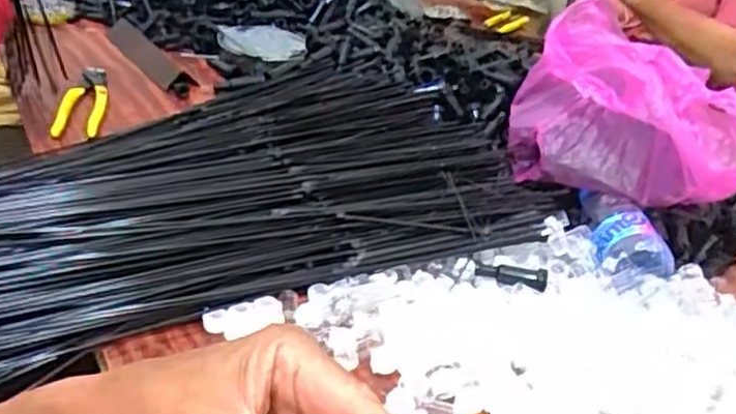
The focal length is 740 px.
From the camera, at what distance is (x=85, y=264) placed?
1.966 feet

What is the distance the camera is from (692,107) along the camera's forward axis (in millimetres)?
826

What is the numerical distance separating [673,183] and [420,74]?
355mm

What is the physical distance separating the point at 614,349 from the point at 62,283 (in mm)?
455

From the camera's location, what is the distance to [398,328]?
0.615 meters

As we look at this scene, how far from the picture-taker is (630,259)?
69.8 cm

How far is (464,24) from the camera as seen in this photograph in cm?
132.6

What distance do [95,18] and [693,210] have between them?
0.859 metres

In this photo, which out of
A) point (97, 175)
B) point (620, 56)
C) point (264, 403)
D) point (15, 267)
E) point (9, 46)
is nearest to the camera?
point (264, 403)

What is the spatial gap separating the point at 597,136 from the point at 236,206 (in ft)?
1.317

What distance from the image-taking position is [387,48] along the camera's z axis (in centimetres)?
108.2

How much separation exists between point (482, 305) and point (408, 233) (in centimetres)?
10.1

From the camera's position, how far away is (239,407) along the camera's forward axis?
0.255 metres

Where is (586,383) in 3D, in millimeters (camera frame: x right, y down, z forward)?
(173, 140, 581)

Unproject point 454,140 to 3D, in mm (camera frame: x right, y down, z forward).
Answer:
(94, -72, 798)

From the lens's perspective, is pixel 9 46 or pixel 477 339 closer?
pixel 477 339

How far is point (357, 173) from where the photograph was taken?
28.81 inches

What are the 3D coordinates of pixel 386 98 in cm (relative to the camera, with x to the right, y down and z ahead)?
(2.3, -13.0, 89.3)

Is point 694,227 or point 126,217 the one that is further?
point 694,227

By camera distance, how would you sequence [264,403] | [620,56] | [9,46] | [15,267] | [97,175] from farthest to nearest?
1. [9,46]
2. [620,56]
3. [97,175]
4. [15,267]
5. [264,403]

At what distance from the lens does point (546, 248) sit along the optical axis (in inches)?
28.33

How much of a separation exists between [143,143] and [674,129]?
53.7 centimetres
